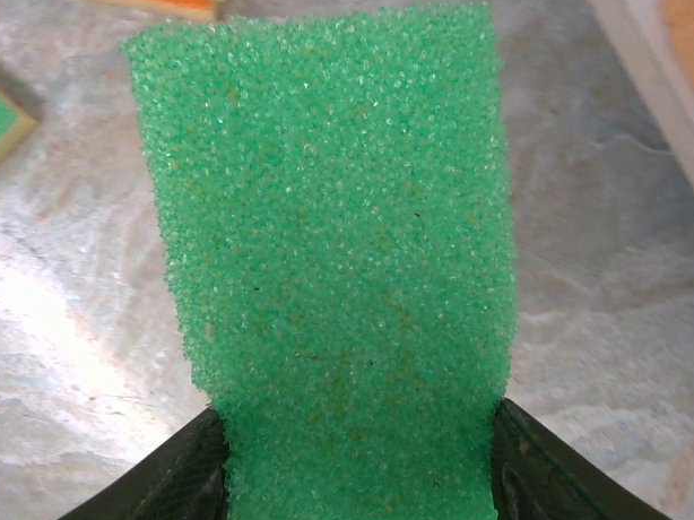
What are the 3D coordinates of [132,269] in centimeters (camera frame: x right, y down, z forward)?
(-11.1, 0.5, 22.9)

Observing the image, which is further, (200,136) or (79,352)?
(79,352)

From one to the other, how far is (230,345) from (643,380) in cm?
29.4

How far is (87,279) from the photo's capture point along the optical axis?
0.227 metres

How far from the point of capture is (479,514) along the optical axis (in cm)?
9.2

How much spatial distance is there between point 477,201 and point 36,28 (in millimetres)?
242

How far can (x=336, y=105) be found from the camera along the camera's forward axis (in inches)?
3.06

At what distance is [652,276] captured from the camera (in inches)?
10.74

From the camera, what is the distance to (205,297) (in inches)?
3.20

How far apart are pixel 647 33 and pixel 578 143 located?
76 millimetres

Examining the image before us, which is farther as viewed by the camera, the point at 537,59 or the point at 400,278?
the point at 537,59

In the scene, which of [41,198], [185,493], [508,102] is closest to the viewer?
[185,493]

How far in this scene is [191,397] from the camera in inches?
9.38

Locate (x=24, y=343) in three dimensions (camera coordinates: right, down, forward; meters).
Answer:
(-0.164, 0.042, 0.224)

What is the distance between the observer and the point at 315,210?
0.263 feet

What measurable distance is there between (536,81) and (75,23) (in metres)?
0.246

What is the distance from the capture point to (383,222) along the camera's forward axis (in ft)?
0.269

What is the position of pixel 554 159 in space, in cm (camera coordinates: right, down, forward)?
(12.2, -5.9, 25.8)

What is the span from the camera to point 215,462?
8.2 centimetres

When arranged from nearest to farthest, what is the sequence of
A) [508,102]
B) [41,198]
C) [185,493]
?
1. [185,493]
2. [41,198]
3. [508,102]

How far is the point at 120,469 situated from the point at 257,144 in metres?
0.232

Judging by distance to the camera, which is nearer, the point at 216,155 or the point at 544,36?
the point at 216,155

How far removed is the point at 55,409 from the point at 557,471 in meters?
0.250
